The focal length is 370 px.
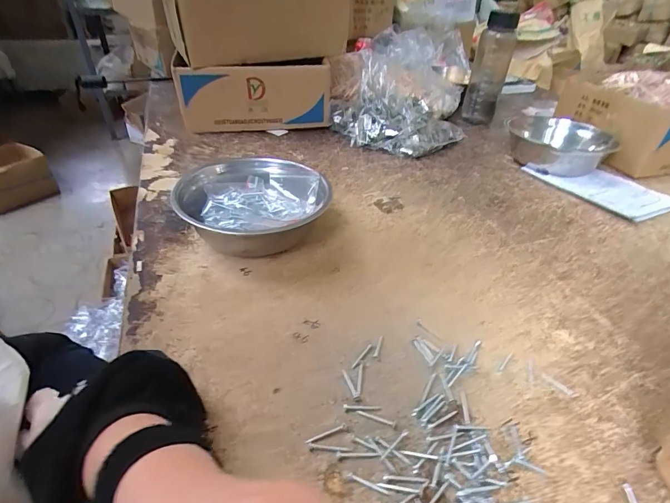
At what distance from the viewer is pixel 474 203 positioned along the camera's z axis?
0.627m

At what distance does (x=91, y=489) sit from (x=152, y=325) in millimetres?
194

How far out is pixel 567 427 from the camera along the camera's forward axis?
1.073 ft

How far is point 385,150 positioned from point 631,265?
45.7 cm

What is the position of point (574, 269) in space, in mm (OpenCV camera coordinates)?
(323, 24, 502)

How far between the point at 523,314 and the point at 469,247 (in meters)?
0.129

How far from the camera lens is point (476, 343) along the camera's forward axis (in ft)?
1.280

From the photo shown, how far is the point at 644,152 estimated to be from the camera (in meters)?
0.710

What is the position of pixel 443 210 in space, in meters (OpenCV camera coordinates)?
(0.175, -0.066, 0.600)

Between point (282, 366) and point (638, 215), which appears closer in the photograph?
point (282, 366)

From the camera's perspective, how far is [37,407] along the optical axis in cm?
25.1

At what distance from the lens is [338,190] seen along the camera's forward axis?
0.643 metres

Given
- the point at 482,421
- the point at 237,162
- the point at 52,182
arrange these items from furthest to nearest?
the point at 52,182 > the point at 237,162 > the point at 482,421

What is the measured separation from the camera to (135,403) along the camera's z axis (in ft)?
0.775

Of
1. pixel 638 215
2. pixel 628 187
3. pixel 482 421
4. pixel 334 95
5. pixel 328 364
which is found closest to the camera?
pixel 482 421

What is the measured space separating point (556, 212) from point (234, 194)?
0.515m

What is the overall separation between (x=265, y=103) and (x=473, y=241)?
51.9 cm

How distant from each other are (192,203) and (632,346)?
0.538 meters

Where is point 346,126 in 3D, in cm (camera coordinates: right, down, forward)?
(2.7, -28.1, 83.2)

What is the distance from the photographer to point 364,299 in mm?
429

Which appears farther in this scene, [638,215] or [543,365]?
[638,215]

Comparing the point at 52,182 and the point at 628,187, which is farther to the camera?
the point at 52,182

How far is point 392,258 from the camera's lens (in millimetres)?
495
